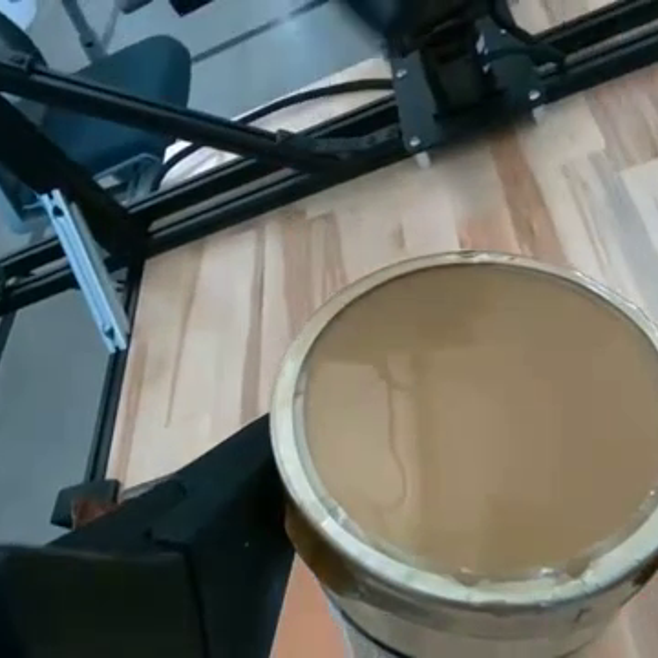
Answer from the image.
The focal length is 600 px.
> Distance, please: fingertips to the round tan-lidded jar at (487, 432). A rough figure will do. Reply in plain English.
Straight-line range from the fingertips to the round tan-lidded jar at (487, 432): 1in.
